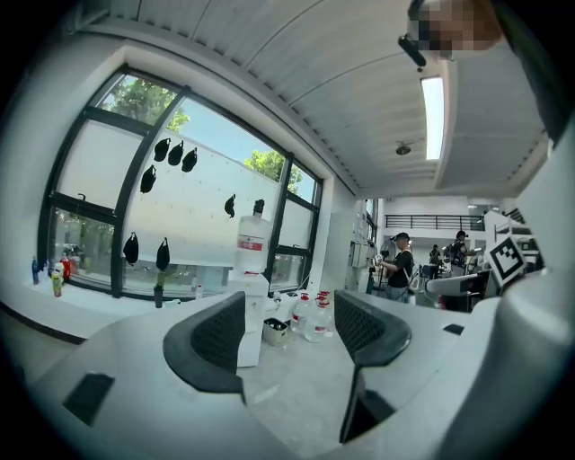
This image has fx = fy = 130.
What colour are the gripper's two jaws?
The gripper's jaws are black.

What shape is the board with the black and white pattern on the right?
Square

the depth at the dispenser at pixel (252, 296)?
36.5 inches

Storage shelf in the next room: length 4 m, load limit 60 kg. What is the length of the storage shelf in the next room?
4 m

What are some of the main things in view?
Windows, a water dispenser, large bottles, people, gripper jaws

